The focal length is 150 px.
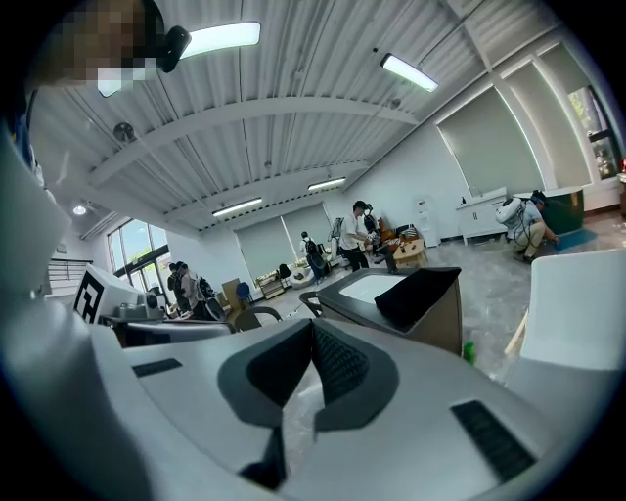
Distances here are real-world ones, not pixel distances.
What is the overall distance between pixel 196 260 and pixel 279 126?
4.739m

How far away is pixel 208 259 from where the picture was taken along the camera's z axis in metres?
4.364

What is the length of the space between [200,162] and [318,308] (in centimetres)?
266.8

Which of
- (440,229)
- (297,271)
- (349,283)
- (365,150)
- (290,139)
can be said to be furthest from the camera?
(297,271)

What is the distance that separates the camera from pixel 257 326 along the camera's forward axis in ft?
5.400

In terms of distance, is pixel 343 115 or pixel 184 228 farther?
pixel 184 228

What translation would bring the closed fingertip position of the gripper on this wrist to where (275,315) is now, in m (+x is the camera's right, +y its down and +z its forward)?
(-0.462, 0.809, 1.610)

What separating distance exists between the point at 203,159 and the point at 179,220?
2408mm

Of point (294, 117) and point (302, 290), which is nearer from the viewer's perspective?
point (294, 117)

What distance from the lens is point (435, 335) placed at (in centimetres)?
39.2

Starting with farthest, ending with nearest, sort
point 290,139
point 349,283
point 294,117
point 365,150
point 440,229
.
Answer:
point 365,150, point 440,229, point 290,139, point 294,117, point 349,283

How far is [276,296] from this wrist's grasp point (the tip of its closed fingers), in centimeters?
492.5

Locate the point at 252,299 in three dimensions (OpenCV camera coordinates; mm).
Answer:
(-2004, 1776, 4568)

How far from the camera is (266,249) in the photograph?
16.698 feet

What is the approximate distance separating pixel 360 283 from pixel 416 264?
2.271 meters

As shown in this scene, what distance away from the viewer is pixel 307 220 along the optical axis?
548.7 centimetres

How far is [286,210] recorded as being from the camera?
529.3 cm

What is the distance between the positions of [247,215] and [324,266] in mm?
3212

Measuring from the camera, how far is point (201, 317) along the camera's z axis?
1.950m

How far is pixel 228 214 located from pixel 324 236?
3475mm

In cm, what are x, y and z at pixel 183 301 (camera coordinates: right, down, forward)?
(-237.5, 101.0, 209.1)

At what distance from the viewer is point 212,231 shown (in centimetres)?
452.8

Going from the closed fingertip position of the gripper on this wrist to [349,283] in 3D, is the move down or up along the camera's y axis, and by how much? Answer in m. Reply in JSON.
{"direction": "down", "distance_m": 0.218}

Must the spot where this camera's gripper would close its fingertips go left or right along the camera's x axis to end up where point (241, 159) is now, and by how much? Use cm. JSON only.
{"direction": "left", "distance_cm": 125.0}

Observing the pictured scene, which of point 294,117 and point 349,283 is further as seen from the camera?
point 294,117

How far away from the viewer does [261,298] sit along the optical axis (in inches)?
184.98

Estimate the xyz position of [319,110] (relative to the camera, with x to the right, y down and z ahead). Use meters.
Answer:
(0.089, -1.825, 1.538)
